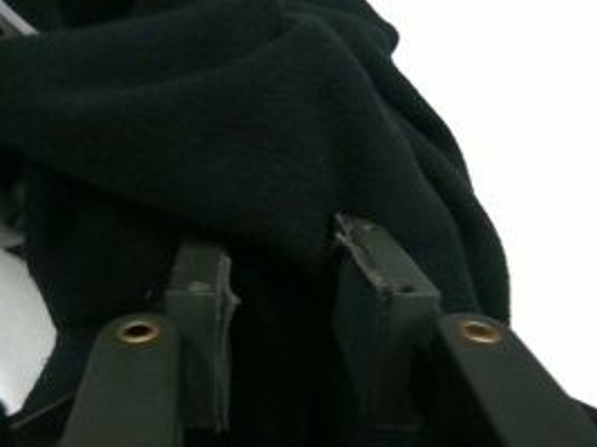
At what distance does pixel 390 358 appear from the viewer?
0.082 metres

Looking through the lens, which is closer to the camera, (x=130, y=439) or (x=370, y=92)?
(x=130, y=439)

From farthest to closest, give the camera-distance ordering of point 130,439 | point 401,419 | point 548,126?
point 548,126 > point 401,419 > point 130,439

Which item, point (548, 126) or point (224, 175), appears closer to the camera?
point (224, 175)

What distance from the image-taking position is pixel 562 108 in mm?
277

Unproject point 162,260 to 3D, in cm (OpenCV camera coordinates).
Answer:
(-2.7, 0.7, 9.4)

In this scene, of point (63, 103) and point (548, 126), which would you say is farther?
point (548, 126)

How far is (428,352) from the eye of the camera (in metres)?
0.078

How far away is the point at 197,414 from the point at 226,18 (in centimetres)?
7.3

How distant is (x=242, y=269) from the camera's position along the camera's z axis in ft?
0.326

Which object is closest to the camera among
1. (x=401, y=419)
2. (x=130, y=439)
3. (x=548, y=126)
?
(x=130, y=439)

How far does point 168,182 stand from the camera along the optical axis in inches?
3.49

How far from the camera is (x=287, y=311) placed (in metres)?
0.102

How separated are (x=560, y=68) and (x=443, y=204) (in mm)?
223

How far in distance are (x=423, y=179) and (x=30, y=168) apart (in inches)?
3.33

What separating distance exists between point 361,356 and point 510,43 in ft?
0.861

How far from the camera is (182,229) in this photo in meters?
0.096

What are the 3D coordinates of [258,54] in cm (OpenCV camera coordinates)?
(-0.8, -3.3, 9.5)

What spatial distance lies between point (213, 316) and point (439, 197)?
6.8cm

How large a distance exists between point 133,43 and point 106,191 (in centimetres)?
2.9

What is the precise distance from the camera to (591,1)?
34.5 cm

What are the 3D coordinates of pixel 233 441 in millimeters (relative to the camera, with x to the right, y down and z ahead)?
(-14, 45, 100)

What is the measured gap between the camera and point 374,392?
3.26 inches
